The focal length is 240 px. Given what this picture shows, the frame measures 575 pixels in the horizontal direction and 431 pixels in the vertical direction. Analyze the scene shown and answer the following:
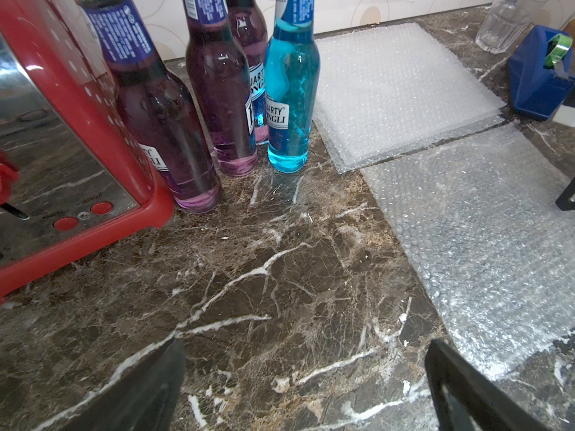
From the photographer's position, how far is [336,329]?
24.4cm

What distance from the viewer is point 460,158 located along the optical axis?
34.9 centimetres

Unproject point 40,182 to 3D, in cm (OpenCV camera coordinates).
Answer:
(-17.7, -2.2, 18.7)

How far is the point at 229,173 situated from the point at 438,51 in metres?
0.470

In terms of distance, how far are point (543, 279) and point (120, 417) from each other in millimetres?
408

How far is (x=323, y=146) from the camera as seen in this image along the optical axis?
1.153 ft

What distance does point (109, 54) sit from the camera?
0.492ft

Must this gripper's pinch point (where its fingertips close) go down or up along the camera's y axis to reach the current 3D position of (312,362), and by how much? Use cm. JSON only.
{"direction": "down", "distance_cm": 8.2}

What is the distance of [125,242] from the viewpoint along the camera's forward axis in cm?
28.0

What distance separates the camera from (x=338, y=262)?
0.899 feet

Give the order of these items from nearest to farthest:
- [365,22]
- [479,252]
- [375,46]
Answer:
1. [479,252]
2. [375,46]
3. [365,22]

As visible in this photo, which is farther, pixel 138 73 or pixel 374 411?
pixel 374 411

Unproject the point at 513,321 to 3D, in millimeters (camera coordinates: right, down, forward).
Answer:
(251, 110, 249)

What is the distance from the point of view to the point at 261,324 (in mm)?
246

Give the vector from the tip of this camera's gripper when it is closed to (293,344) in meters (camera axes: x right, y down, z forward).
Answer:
(0.000, 0.069, 0.143)

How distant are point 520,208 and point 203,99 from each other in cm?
41.9

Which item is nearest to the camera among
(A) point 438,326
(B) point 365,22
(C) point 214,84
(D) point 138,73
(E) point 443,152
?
(D) point 138,73

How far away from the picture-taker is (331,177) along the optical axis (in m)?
0.327

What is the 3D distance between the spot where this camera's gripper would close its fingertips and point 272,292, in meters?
0.168

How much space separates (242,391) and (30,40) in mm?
275

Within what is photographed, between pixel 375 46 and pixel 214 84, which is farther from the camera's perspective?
pixel 375 46

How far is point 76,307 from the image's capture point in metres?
0.251

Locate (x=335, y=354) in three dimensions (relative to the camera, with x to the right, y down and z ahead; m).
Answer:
(0.048, 0.128, 0.235)

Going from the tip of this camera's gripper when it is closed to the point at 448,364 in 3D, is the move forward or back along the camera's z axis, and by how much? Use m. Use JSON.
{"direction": "back", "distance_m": 0.018}

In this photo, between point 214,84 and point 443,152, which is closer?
point 214,84

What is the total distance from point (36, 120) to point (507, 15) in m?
0.716

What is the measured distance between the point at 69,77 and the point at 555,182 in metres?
0.568
